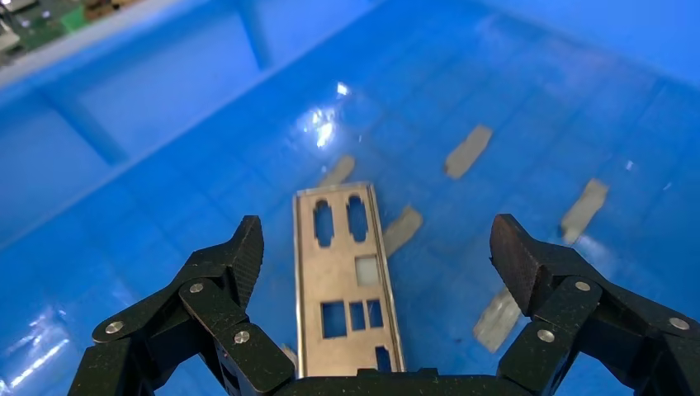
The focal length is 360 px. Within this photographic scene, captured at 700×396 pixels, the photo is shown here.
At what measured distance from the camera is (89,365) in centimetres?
8.0

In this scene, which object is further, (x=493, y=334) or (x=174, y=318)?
(x=493, y=334)

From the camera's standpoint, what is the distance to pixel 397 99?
0.365m

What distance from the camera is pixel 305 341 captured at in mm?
234

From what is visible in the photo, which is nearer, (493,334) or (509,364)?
(509,364)

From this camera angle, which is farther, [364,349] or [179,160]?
[179,160]

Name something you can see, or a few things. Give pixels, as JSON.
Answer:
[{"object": "plate", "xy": [342, 273]}]

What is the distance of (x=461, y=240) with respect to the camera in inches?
10.62

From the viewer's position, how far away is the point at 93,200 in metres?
0.332

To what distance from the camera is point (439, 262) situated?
26.2 centimetres

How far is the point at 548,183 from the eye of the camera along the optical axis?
29.2 centimetres

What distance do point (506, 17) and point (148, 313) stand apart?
479mm

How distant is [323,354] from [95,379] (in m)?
0.166

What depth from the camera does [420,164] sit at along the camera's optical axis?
1.032 feet

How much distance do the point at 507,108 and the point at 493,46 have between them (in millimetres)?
101

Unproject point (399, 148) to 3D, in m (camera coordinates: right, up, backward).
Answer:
(0.044, 0.050, -0.329)

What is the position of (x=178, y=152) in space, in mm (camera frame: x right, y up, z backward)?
(-172, 50, -356)

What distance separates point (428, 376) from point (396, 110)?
0.313 m
